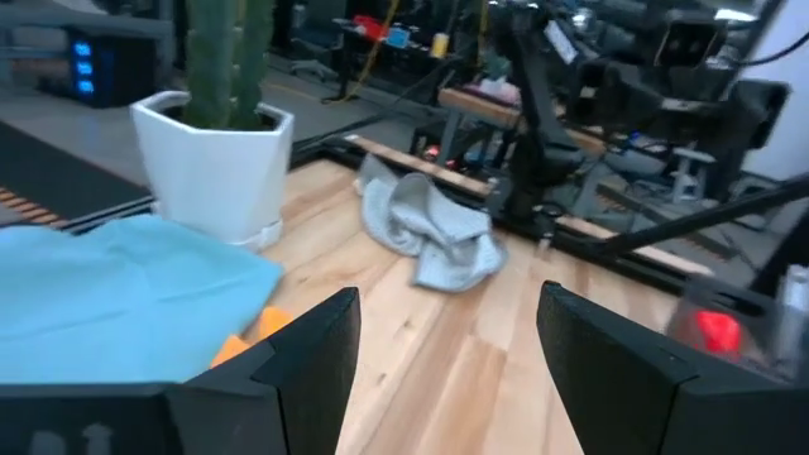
Along the gripper's pointing direction, how far is the fingertip plane from the teal cloth located at (128, 297)? No need to be exact.
Roughly 8 inches
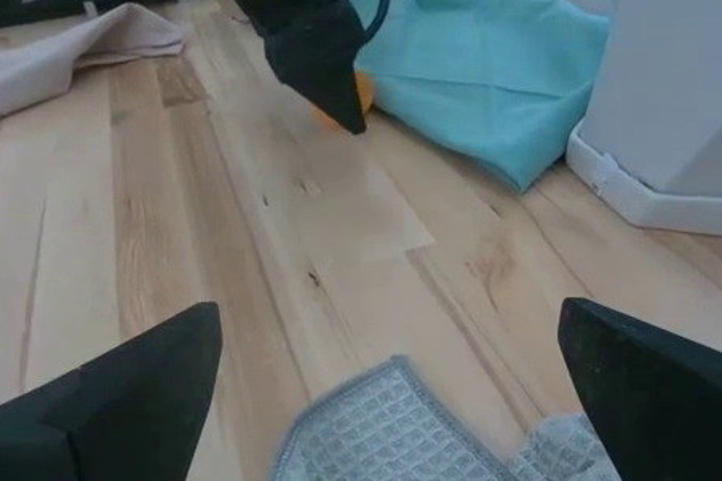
Along the gripper's pointing direction, how far is the fingertip plane from the grey cloth located at (380, 456)? No need to be exact.
Roughly 2 inches
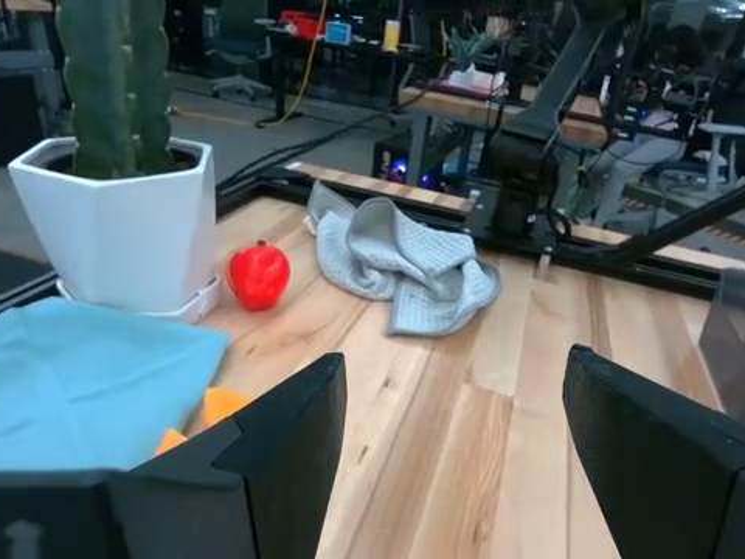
Along the gripper's pointing direction, how far is the fingertip plane from the teal cloth located at (56, 390)? No need to be exact.
Roughly 8 inches
